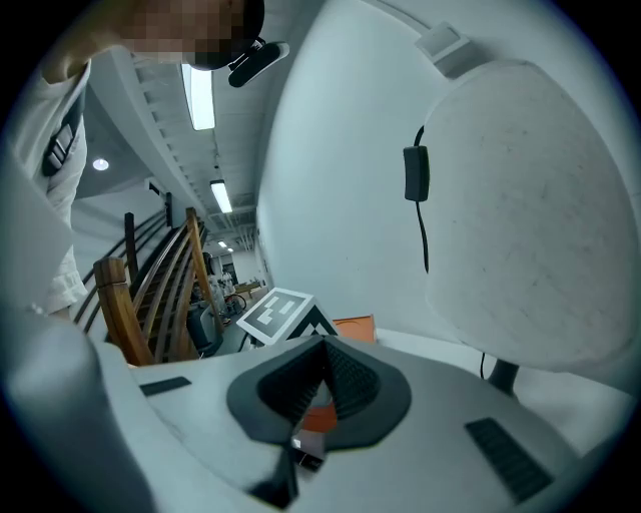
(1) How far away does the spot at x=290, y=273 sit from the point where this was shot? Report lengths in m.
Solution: 1.376m
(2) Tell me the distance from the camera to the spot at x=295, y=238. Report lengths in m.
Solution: 1.021m
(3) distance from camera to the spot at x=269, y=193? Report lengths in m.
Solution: 1.408m
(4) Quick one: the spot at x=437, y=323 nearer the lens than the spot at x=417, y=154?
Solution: no
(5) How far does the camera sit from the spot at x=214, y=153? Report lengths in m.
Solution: 1.335m
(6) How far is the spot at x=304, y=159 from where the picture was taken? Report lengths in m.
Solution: 0.644m
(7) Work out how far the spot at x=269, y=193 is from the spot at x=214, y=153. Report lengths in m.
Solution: 0.953m
